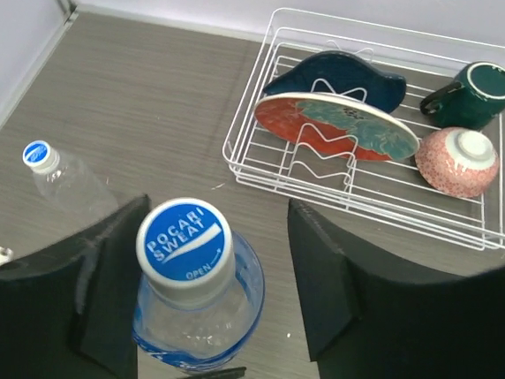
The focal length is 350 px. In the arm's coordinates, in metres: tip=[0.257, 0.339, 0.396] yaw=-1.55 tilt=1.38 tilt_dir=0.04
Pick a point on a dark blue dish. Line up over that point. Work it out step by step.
Dark blue dish: pixel (344, 70)
Going straight down, the gripper lands at: (245, 310)
Offset right in the picture ~ 0.156 m
Offset up in the picture ~ 0.307 m
Picture right, in the arm's axes = (cos(yaw), sin(yaw)) = (cos(-1.55), sin(-1.55)) = (0.021, -1.000)
Picture up, in the arm's axes = (-sin(yaw), cos(yaw)) = (1.000, 0.021)
Move = offset right * picture right + offset up * picture up = 0.156 * (0.021, -1.000) + 0.307 * (1.000, 0.021) = (0.310, -0.150) m
New position = tip + move = (0.257, 0.339) + (0.310, -0.150) = (0.567, 0.189) m
Length of the move = sqrt(0.310**2 + (-0.150)**2) = 0.344 m
Lined up before the move (within 0.02 m)? 0.344 >= 0.02, so no
